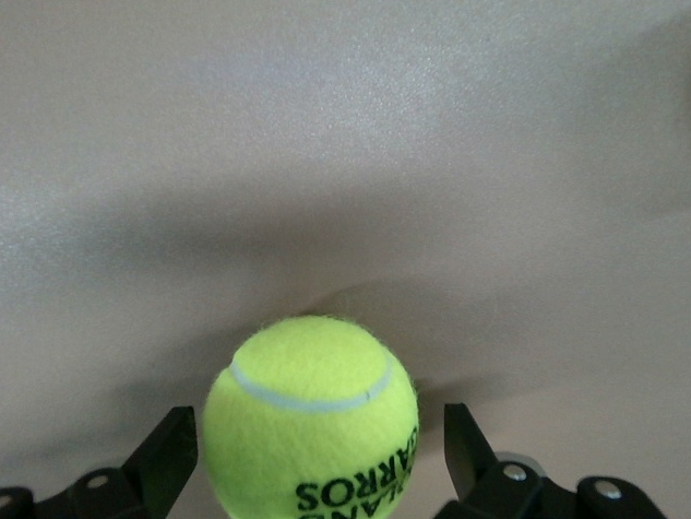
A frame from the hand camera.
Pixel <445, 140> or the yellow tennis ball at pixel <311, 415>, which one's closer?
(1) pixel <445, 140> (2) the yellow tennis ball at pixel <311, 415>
2
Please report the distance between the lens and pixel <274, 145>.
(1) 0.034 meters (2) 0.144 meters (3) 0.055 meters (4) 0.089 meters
2
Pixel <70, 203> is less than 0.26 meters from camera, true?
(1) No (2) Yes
2
